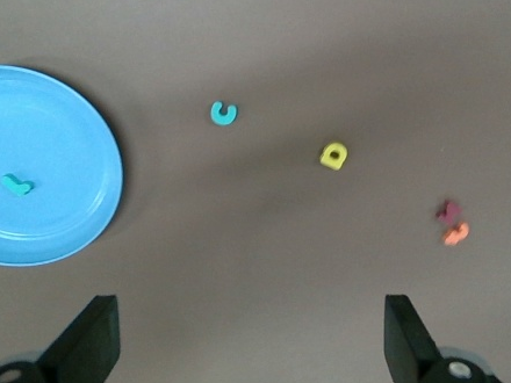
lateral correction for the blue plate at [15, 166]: left
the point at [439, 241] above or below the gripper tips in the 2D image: above
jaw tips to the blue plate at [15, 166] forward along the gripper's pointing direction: 26.9 centimetres
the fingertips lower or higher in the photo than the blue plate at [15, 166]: lower
